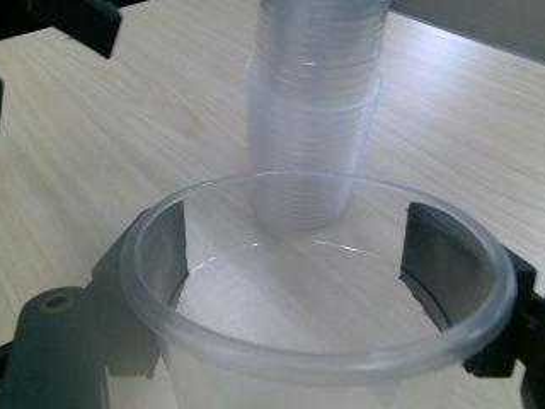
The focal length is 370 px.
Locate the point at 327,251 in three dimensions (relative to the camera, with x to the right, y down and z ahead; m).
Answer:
(0.033, 0.029, 0.226)

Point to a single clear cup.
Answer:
(321,350)

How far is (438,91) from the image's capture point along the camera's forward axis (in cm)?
36.4

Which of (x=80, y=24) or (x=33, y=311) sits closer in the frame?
(x=33, y=311)

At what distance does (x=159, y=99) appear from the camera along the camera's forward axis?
340 millimetres

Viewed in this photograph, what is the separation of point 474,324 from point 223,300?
0.500 ft

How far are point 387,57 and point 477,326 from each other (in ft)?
1.305

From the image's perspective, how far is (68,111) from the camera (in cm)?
32.3

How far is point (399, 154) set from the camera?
11.68 inches

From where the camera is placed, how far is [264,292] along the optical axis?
207 mm

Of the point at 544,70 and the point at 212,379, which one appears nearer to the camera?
the point at 212,379

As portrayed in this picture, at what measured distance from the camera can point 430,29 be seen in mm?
463

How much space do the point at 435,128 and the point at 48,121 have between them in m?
0.334

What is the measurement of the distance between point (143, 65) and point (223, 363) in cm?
38.6

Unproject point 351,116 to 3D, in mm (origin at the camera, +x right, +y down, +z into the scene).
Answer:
(38, -42, 178)

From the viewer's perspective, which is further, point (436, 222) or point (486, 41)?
point (486, 41)

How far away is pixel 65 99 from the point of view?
0.335m

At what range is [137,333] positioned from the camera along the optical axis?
7.1cm
